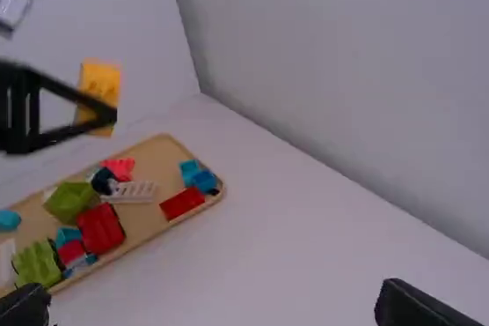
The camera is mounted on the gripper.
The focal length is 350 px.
Poking the yellow block at pixel (100, 77) so it drifts toward the red block at pixel (190, 198): right or left side, as the camera sees it? -> Left
Would a depth camera at this viewpoint give the yellow block at pixel (100, 77) a greater depth reading than the red block at pixel (190, 198)? -> No
If a lamp at the camera lit two equally pale objects, which would get less light, the yellow block at pixel (100, 77) or the red block at pixel (190, 198)? -> The red block
If pixel rows were numbered from the bottom of the photo upward, which of the yellow block at pixel (100, 77) or the red block at pixel (190, 198) would sit on a lower-numbered row? -> The red block
Poking the yellow block at pixel (100, 77) so it moves toward the image's vertical centre line: right or left side? -> Left
